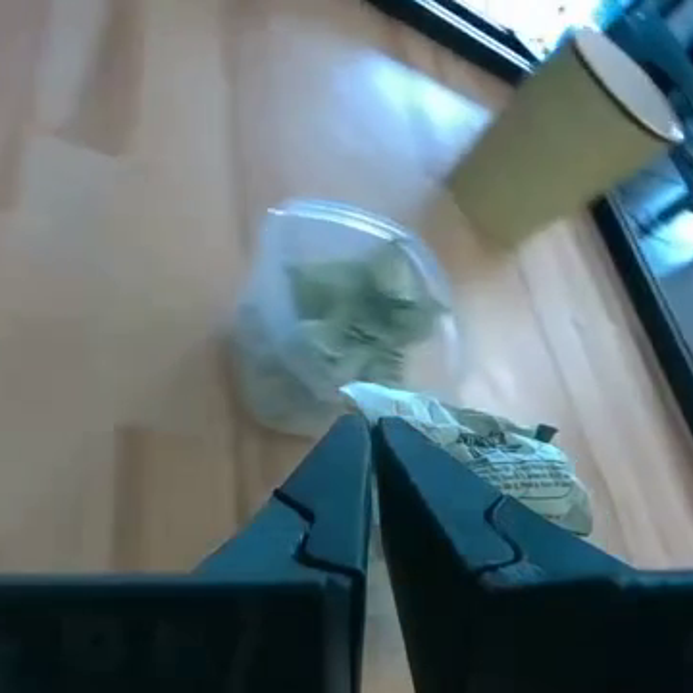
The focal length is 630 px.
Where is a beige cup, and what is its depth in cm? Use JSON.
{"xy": [588, 124], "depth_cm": 35.6}
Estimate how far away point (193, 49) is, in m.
0.350
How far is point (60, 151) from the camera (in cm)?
26.0
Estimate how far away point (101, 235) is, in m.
0.249
